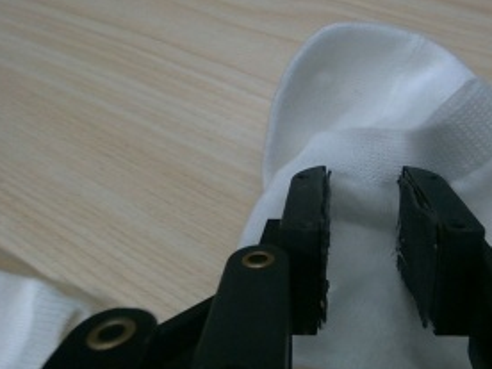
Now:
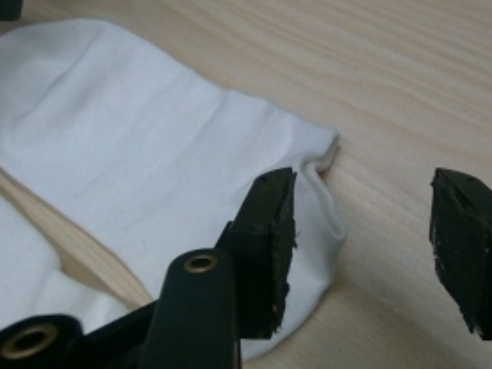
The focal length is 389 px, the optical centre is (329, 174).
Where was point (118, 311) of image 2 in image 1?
[47, 294]
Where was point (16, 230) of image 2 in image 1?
out of view
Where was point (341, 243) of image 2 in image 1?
hidden
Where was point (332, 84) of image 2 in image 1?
[269, 20]
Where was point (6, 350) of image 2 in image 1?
on the gripper
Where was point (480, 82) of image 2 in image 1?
out of view
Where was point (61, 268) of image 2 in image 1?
out of view
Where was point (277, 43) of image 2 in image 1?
out of view
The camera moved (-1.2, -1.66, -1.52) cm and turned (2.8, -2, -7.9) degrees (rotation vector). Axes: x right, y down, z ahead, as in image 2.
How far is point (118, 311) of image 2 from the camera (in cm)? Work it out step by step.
Same point in image 1: (47, 294)
Lens distortion: small
Without the rotation = (47, 294) rotated by (-2.8, 2, 7.9) degrees = (49, 273)
Disparity in x = 49 − 118 = -69 px
Pixels from centre = 49 − 329 = -280 px
Depth = (focal length × move right − pixels from centre × move ahead) ÷ disparity = (389 × (-1.2) − (-280) × (-1.52)) ÷ (-69) = (-466.8 − 425.6) ÷ (-69) = -892.4 ÷ (-69) = 12.9 cm
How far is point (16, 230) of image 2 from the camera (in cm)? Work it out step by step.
Same point in image 1: out of view, so can't triangulate
Depth ≈ 14.7 cm
